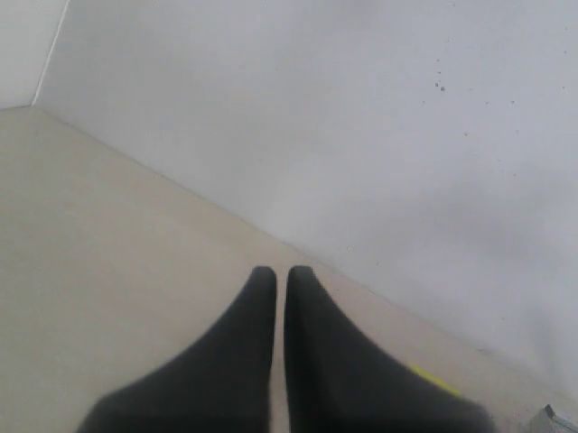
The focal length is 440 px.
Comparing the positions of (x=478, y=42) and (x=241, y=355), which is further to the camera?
(x=478, y=42)

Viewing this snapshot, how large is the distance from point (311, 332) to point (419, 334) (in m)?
0.639

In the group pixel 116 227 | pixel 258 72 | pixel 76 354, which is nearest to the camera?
pixel 76 354

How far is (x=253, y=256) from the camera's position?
631 millimetres

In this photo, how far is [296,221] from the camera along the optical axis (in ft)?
2.307

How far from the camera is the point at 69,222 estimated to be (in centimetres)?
49.8

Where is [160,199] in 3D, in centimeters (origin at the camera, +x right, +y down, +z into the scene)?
(-18.4, 0.5, 64.6)

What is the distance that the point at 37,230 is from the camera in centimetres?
46.1

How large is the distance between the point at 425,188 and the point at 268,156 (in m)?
0.238

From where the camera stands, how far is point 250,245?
655 millimetres

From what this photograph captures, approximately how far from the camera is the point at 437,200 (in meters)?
0.656

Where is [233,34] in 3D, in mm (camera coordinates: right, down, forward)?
(-76, -228, 628)

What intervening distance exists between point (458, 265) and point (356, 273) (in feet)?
0.508

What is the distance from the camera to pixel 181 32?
2.095 ft

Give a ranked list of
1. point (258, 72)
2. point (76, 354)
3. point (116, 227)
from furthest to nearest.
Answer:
point (258, 72) → point (116, 227) → point (76, 354)

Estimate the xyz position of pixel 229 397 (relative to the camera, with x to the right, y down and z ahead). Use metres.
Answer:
(-0.007, 0.026, 0.057)

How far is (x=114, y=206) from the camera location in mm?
571

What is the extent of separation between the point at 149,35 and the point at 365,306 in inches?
19.90

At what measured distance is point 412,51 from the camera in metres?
0.599

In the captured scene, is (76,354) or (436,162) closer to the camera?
(76,354)

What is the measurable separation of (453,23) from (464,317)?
0.440 m

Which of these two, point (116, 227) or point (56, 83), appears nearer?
point (116, 227)

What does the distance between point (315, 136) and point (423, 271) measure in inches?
10.63
